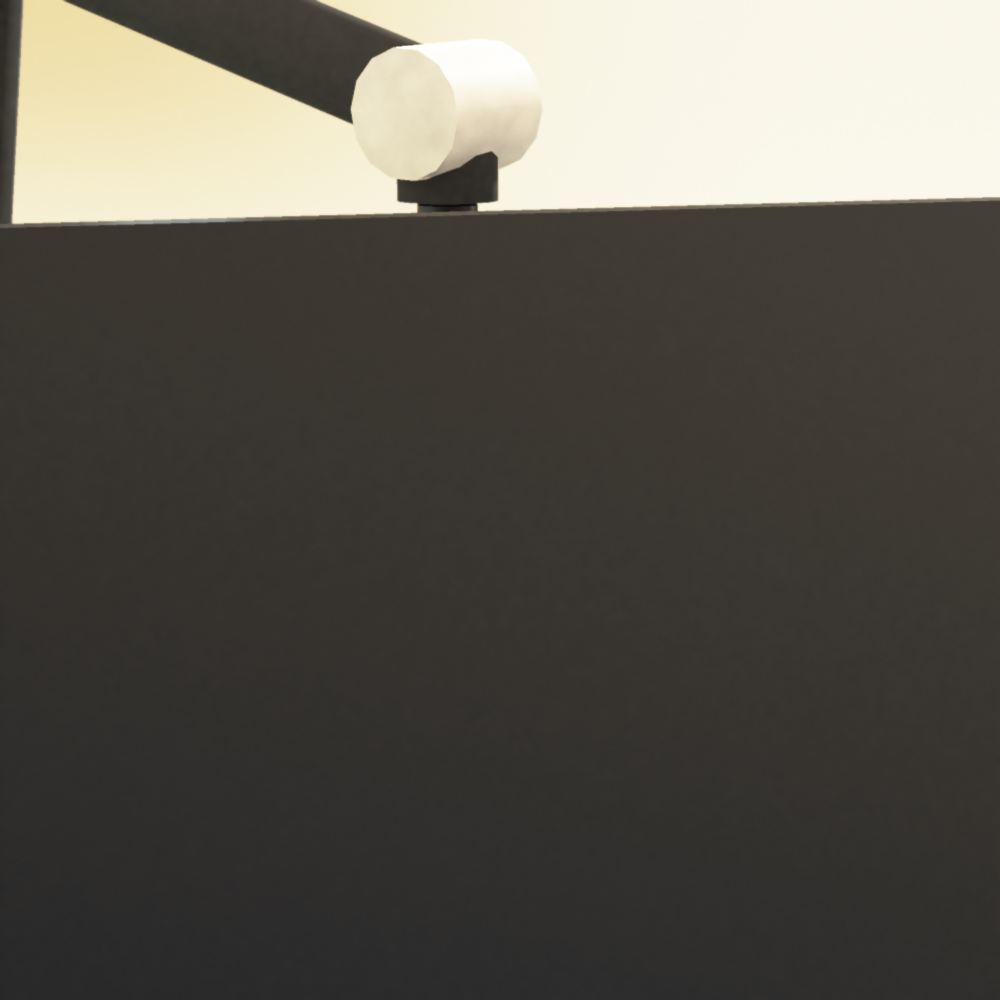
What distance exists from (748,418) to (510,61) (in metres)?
0.332

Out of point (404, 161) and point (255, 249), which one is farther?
point (404, 161)

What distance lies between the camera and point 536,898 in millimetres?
3341

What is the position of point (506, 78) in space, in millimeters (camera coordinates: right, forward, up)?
(5, 3377, 321)

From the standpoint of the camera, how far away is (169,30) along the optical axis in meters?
3.494

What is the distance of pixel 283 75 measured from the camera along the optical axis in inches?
135.17

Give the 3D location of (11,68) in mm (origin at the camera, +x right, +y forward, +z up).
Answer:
(-402, 3646, 355)

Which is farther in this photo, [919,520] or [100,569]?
[919,520]

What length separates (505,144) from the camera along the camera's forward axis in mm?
3385

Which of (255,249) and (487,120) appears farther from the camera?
(487,120)

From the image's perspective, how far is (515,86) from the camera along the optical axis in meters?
3.382

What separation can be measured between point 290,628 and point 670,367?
13.83 inches

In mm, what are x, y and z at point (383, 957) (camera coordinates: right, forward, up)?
(-87, 3295, -340)

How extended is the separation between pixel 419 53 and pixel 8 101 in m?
0.468

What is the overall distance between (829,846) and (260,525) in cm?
56.0

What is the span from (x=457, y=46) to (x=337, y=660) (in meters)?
0.490

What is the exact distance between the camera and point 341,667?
10.613 feet

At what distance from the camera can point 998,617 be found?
347.3 centimetres

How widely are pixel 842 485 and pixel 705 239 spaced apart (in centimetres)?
23.1

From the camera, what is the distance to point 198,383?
3.144m

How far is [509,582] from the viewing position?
3.281m
